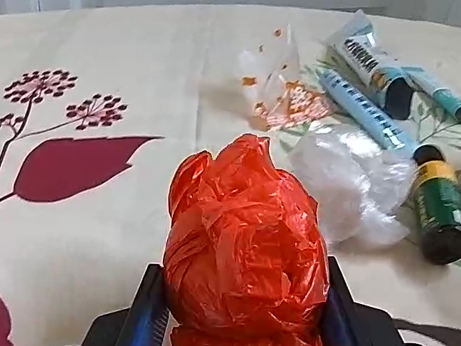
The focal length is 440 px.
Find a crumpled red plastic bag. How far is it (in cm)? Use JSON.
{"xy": [249, 252], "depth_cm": 9.4}
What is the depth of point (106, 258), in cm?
17.6
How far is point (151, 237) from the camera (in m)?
0.188
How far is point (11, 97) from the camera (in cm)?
28.2
